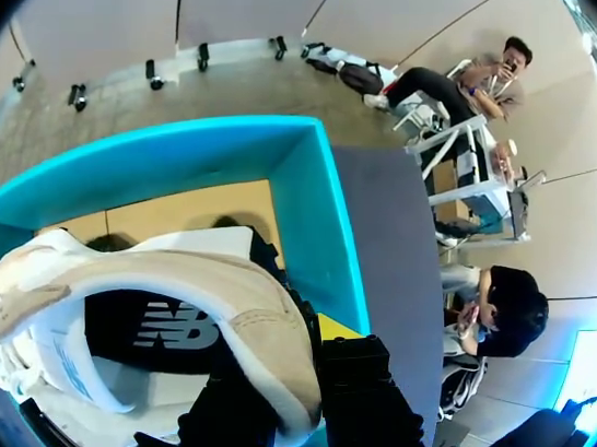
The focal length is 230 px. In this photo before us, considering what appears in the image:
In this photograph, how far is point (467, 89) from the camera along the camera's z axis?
1.051 metres

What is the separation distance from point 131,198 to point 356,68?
175.2 cm

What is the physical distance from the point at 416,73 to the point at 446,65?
50.8 centimetres

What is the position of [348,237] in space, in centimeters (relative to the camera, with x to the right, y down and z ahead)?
(3.5, 1.0, 15.9)

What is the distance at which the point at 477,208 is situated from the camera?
2.935ft

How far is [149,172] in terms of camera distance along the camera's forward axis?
16.5 cm

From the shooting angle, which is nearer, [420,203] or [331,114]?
[420,203]

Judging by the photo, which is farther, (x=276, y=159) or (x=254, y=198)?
(x=254, y=198)

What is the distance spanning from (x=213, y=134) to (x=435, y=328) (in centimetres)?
50.3

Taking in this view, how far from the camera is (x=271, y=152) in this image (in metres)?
0.202

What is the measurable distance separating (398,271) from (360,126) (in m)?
1.294

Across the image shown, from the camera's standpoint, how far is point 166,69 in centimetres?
95.2

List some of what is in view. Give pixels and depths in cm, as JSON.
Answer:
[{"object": "shoebox", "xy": [314, 196], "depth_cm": 18.4}, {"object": "shoe", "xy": [144, 284], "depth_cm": 6.2}]

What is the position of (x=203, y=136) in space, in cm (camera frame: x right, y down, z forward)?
(-6.5, -6.1, 14.2)

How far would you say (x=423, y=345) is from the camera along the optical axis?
36.3 cm

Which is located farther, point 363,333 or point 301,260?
point 301,260

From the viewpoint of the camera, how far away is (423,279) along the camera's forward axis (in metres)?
0.383

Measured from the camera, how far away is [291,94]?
123.2cm
